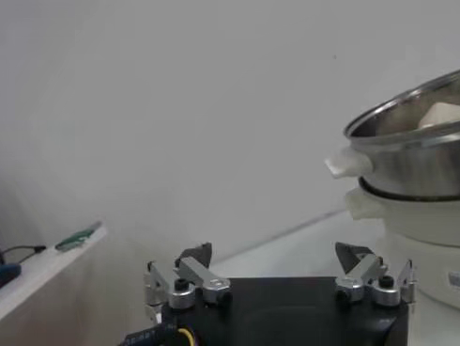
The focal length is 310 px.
Give your best guess for how wide the handle located at (x=347, y=164) is. -> 4.3 cm
How far does the handle located at (x=347, y=164) lie from the point of view of this shot? -> 36.1 cm
